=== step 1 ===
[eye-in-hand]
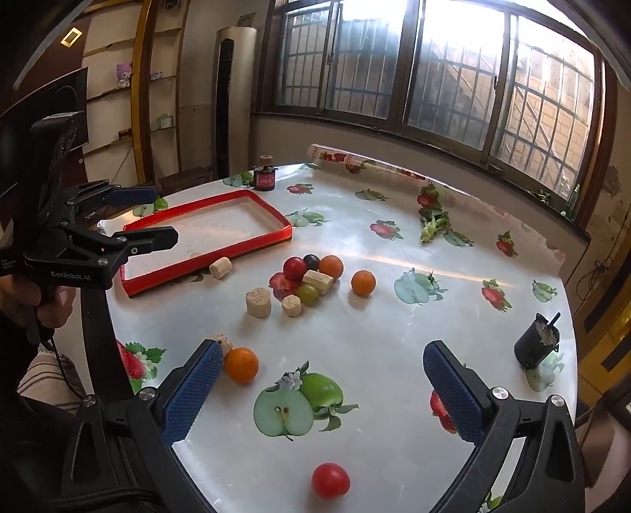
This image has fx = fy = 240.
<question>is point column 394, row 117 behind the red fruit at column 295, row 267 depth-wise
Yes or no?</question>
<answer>yes</answer>
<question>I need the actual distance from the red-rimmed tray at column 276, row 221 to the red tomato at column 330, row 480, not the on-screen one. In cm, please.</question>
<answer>42.4 cm</answer>
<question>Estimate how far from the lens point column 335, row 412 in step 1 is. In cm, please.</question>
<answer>21.0 cm</answer>
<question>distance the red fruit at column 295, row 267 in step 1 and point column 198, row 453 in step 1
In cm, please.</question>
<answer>26.4 cm</answer>
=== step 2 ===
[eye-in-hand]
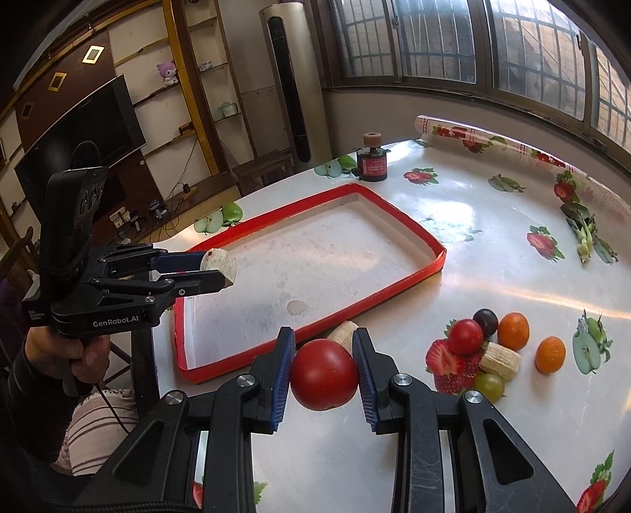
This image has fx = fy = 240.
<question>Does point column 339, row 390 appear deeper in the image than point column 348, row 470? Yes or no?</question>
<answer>no</answer>
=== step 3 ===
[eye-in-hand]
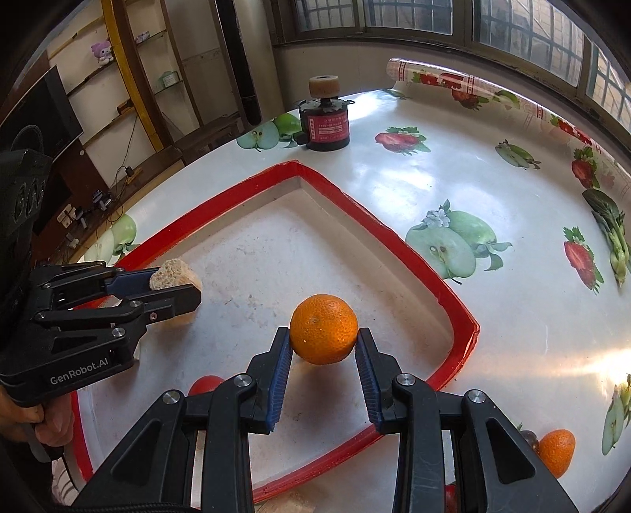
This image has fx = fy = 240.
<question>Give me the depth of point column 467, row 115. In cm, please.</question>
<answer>31.4 cm</answer>
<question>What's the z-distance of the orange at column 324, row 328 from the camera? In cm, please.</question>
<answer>10.7 cm</answer>
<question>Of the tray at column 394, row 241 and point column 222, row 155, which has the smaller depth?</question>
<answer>the tray at column 394, row 241</answer>
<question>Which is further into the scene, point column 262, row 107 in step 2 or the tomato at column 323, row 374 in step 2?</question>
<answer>point column 262, row 107 in step 2</answer>
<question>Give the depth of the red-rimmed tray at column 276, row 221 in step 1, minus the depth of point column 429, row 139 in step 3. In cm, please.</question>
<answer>18.9 cm</answer>
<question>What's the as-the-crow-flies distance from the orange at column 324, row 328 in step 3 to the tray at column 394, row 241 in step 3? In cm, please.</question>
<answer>7.3 cm</answer>
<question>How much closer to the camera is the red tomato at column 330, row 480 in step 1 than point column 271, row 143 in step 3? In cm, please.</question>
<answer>14.5 cm</answer>
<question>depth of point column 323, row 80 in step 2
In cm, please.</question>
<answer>162.6 cm</answer>
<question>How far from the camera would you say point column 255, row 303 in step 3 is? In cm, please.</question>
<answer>16.1 cm</answer>
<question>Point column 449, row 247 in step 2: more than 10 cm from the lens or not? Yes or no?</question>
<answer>yes</answer>
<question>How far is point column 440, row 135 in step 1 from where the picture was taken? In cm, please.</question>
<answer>118.1 cm</answer>
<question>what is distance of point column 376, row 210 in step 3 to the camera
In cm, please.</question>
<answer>20.1 cm</answer>
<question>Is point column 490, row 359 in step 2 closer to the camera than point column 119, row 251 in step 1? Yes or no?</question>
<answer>no</answer>
